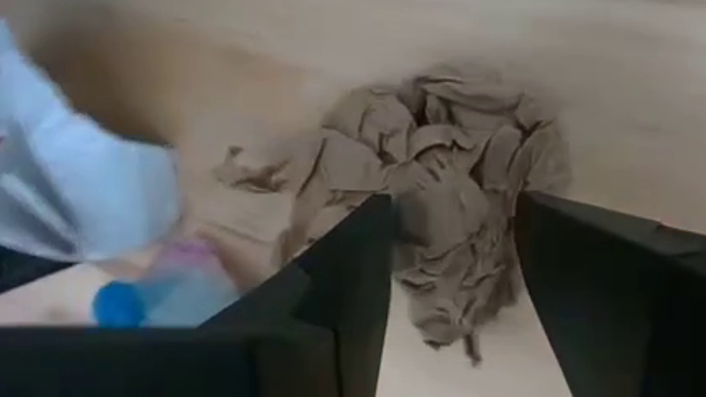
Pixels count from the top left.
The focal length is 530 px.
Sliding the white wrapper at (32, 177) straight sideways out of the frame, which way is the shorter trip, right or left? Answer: left
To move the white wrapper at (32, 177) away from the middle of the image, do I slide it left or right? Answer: left
